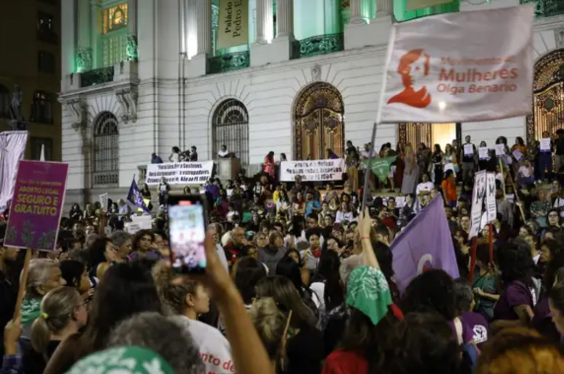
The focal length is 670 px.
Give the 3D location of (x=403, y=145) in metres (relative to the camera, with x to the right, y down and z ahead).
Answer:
(3.86, -1.31, 21.20)

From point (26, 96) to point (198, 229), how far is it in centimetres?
4955

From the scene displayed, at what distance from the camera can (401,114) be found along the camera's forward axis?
18.6 ft

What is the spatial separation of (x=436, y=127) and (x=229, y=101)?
9.34m

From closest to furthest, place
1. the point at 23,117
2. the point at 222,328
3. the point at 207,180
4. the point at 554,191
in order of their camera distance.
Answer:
the point at 222,328 → the point at 554,191 → the point at 207,180 → the point at 23,117

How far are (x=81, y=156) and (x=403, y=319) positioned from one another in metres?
32.9

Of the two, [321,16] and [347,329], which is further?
[321,16]

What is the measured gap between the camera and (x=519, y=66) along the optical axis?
561cm

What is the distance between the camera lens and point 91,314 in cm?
323

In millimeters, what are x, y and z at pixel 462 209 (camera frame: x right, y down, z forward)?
(3729, 462, 13772)

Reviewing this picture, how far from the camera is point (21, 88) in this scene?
4722 cm

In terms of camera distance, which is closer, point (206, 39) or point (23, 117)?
point (206, 39)

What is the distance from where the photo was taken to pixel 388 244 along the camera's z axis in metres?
8.17

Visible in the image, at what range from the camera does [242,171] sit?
82.1 ft

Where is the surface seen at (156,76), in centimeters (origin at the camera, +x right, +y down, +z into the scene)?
(-570, -500, 3013)

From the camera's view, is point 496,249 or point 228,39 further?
point 228,39

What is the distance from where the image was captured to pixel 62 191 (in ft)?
20.0

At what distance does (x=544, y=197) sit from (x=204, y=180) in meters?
12.4

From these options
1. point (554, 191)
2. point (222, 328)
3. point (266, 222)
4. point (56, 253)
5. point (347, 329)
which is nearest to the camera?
point (347, 329)

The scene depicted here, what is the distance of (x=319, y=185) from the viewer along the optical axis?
22.5 metres

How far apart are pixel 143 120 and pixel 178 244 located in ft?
96.6

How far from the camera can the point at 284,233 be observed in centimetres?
1343

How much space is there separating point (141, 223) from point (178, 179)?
40.4 feet
